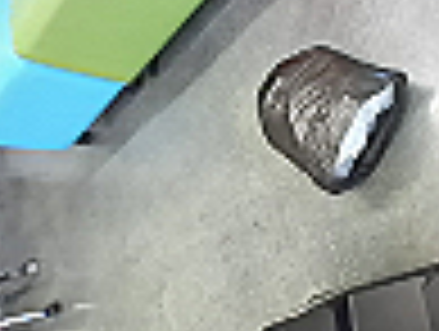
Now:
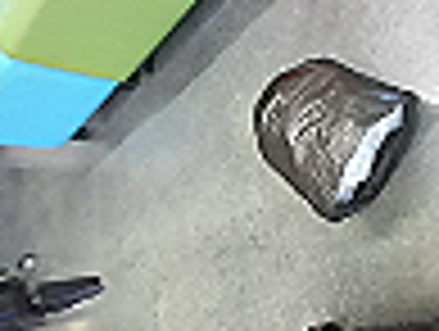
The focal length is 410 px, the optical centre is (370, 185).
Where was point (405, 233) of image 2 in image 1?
[399, 204]
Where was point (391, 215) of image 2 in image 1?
[386, 189]
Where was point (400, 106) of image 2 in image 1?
[391, 85]
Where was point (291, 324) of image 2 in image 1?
[295, 299]
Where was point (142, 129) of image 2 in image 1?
[146, 129]
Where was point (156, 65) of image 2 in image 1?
[160, 68]
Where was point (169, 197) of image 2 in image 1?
[174, 191]
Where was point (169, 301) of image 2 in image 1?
[174, 292]
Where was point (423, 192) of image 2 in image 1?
[414, 165]
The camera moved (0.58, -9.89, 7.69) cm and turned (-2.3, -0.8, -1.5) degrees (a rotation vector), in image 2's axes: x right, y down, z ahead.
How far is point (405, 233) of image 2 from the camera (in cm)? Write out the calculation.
In image 1: (399, 204)
Lens distortion: small
Without the rotation = (399, 204) rotated by (2.3, 0.8, 1.5) degrees = (404, 188)
Shift in y = 188 − 233 = -45 px
Pixels from centre = 188 − 185 = 3 px
Depth = (focal length × move down − pixels from centre × move ahead) ÷ shift = (410 × (-9.89) − 3 × 7.69) ÷ (-45) = (-4054.9 − 23.07) ÷ (-45) = -4077.97 ÷ (-45) = 90.6 cm
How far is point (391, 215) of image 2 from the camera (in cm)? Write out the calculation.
In image 1: (386, 189)
Lens distortion: small
Without the rotation = (386, 189) rotated by (2.3, 0.8, 1.5) degrees = (392, 173)
Shift in y = 173 − 215 = -42 px
Pixels from centre = 173 − 185 = -12 px
Depth = (focal length × move down − pixels from centre × move ahead) ÷ shift = (410 × (-9.89) − (-12) × 7.69) ÷ (-42) = (-4054.9 − (-92.28)) ÷ (-42) = -3962.62 ÷ (-42) = 94.3 cm
